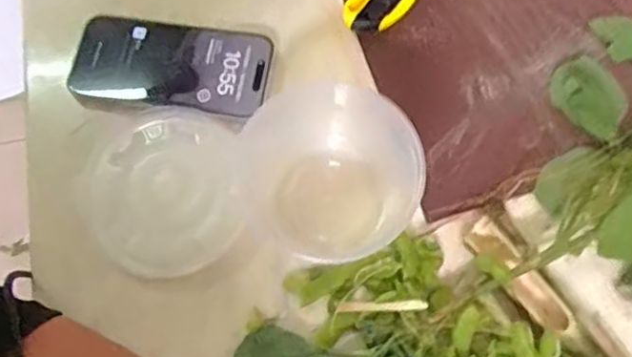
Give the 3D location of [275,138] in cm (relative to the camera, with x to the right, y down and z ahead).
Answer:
(-2.6, -2.6, 42.8)

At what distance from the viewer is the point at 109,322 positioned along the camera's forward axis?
0.435m

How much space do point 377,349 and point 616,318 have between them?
16.1 cm

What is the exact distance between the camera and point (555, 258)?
0.433 m

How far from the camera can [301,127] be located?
421 millimetres

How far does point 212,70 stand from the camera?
0.484 m

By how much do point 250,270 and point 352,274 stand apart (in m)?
0.069

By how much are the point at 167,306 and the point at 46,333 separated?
83 millimetres

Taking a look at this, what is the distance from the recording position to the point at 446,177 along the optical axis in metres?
0.468

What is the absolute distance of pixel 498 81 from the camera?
494 millimetres

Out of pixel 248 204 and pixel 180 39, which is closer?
pixel 248 204

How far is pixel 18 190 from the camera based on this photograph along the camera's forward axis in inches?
57.59

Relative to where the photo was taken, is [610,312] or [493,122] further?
[493,122]

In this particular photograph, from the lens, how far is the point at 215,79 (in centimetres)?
48.1

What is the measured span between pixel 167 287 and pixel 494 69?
0.289 meters

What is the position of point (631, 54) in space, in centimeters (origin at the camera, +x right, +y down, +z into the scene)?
(23.9, -9.4, 49.6)

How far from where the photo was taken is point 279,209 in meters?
0.445

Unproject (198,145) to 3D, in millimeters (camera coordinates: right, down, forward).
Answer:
(-84, -23, 464)

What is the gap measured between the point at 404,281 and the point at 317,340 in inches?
2.72

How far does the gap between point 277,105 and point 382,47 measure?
13.3cm
